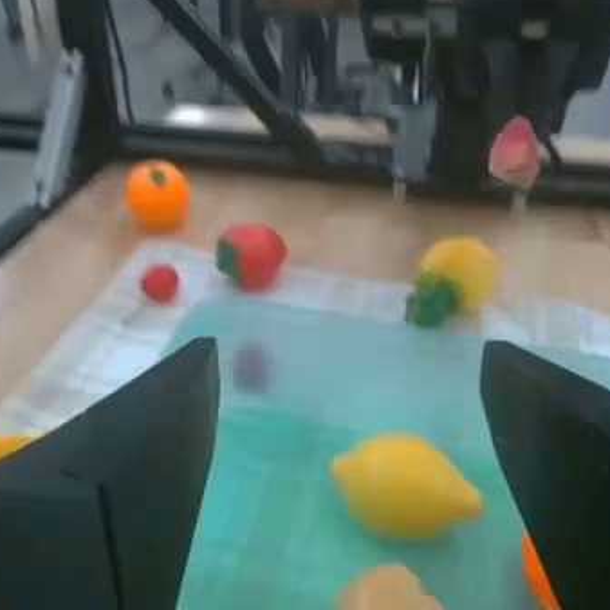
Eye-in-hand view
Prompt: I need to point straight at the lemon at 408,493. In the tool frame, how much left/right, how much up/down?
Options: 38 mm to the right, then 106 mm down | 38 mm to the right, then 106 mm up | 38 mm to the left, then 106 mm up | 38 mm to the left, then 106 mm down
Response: 38 mm to the right, then 106 mm down

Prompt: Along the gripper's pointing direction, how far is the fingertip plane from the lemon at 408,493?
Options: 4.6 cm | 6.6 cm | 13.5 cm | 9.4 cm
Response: 9.4 cm

